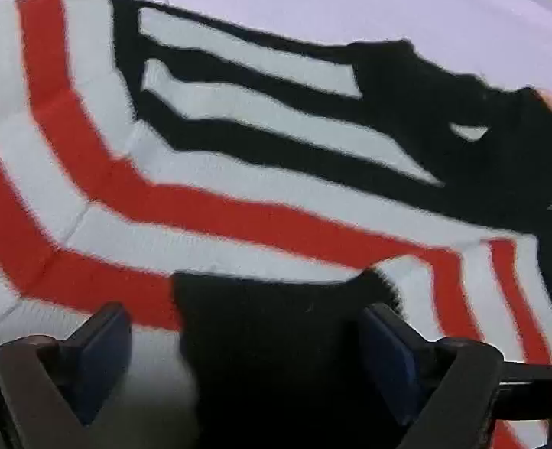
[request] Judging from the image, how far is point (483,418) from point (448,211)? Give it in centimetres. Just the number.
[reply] 17.8
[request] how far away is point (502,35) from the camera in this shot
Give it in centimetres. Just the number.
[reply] 39.4
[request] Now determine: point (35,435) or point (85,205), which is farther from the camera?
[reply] point (85,205)
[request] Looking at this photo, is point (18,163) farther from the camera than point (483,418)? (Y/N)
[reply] Y.
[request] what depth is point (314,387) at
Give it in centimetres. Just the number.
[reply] 15.9
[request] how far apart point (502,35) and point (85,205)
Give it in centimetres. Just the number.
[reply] 34.6
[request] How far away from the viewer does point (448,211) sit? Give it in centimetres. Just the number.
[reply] 24.8
